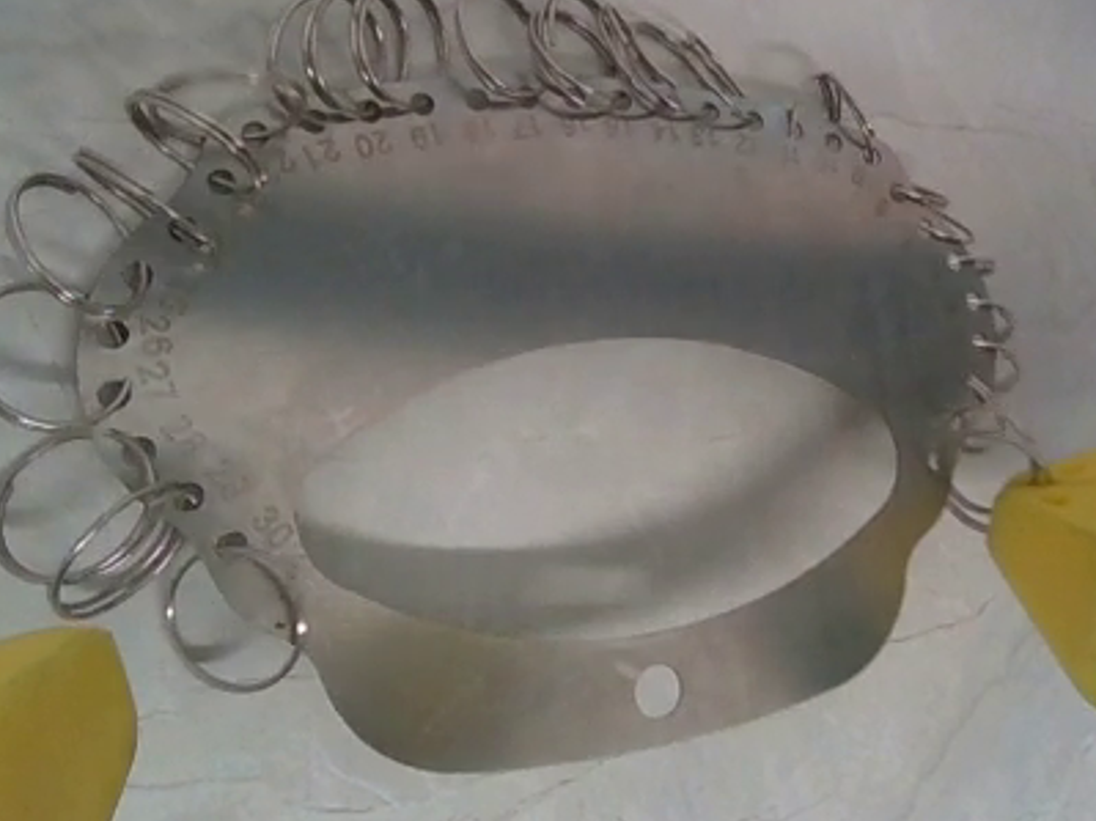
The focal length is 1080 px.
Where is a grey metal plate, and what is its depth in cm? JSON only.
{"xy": [416, 251], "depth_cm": 18.9}
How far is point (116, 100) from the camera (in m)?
0.166
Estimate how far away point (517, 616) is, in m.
0.194
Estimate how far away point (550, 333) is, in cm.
20.3
